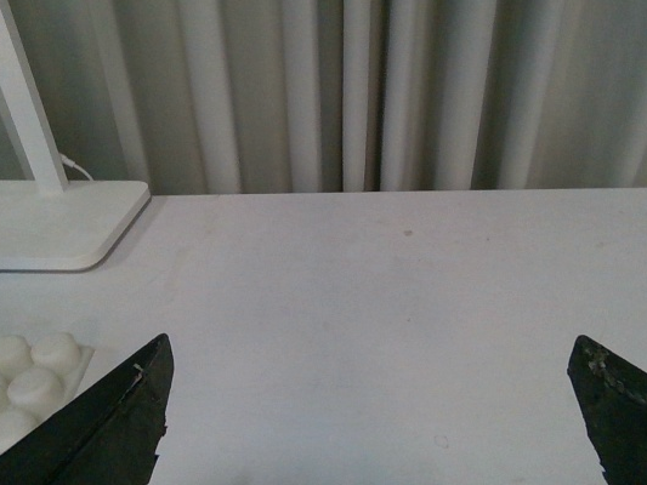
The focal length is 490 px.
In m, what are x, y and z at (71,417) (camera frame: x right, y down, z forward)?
(-0.039, 0.027, 0.073)

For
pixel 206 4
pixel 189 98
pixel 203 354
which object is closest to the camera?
pixel 203 354

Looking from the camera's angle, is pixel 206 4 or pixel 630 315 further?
pixel 206 4

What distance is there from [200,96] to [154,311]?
26.2 cm

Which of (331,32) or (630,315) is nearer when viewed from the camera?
(630,315)

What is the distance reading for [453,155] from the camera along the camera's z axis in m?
0.545

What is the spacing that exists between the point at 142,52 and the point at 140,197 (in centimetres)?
16.1

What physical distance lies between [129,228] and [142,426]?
441 millimetres

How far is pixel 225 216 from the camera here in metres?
0.510

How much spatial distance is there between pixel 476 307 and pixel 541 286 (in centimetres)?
6.5

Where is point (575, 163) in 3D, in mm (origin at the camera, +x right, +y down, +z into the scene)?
(305, -96, 580)

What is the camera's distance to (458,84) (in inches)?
19.91

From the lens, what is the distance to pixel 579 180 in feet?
1.941

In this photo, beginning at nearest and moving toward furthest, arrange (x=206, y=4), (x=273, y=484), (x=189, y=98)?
(x=273, y=484) → (x=206, y=4) → (x=189, y=98)

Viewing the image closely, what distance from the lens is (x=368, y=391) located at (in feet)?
0.997

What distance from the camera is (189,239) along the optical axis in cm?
47.1

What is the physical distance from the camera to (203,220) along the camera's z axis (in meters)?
0.506

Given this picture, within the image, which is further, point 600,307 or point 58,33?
point 58,33

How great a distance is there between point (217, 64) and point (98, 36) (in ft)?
0.411

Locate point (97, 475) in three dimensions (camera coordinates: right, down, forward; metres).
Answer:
(-0.035, 0.036, 0.073)

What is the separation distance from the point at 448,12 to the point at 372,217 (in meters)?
0.222

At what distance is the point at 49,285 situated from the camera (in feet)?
1.340

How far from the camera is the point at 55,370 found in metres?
0.303
